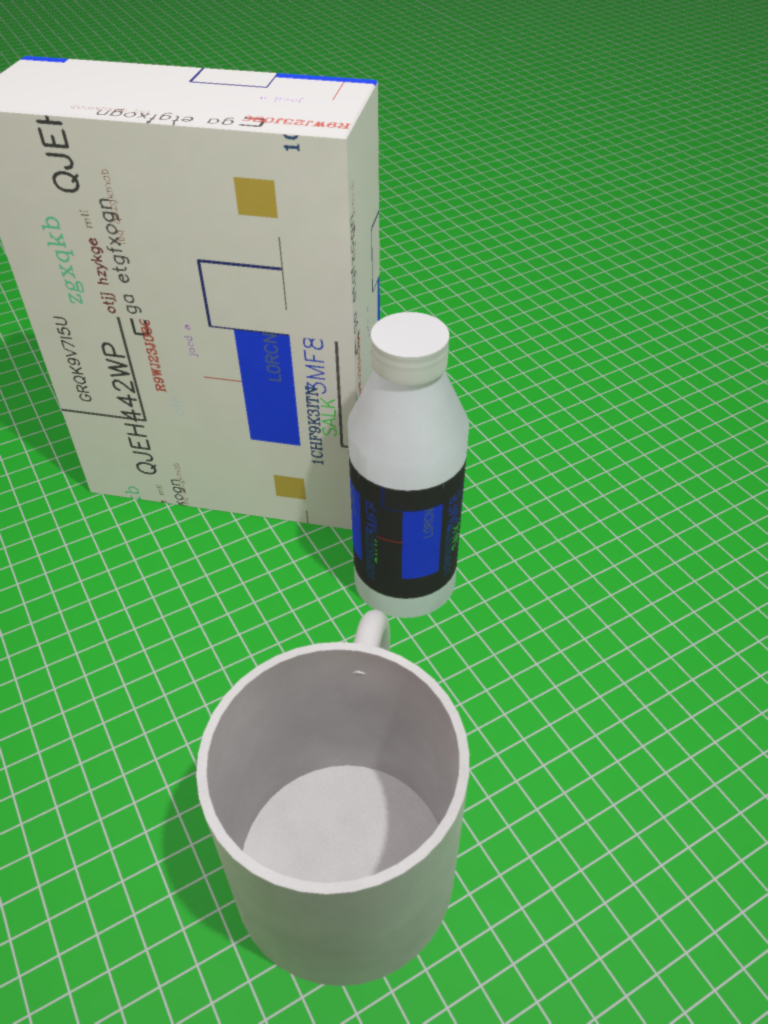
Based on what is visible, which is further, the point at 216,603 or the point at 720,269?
the point at 720,269

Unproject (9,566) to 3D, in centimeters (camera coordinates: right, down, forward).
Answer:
(-19.3, 2.8, 43.9)

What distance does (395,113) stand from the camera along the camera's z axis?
0.845 metres

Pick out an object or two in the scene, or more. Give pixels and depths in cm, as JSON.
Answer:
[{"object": "mug", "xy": [337, 805], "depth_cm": 34.4}, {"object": "box", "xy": [198, 274], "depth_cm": 35.8}]

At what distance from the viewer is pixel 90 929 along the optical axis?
316mm

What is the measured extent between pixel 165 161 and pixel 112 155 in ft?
0.070

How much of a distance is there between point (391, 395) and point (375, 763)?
0.150 m

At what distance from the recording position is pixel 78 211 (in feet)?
1.141

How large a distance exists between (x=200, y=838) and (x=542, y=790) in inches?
5.52

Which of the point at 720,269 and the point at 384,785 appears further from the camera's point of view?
the point at 720,269

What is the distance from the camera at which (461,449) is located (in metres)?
0.352

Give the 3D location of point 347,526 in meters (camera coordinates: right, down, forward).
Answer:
(-0.019, 0.008, 0.453)

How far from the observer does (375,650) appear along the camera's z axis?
296 mm

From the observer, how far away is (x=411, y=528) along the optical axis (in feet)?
1.209

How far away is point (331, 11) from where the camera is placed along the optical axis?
107.2 cm

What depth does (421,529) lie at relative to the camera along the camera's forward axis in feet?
1.214

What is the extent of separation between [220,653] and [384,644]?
3.79 inches

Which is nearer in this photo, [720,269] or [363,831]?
[363,831]
